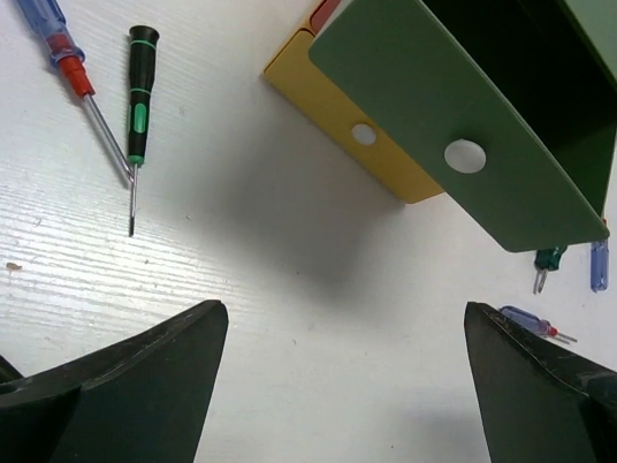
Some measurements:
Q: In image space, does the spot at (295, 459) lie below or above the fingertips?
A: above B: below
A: B
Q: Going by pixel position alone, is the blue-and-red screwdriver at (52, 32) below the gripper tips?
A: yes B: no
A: B
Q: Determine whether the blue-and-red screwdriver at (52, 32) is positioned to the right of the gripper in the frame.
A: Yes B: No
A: B
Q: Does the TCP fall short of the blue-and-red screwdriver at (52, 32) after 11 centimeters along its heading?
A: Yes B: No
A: A
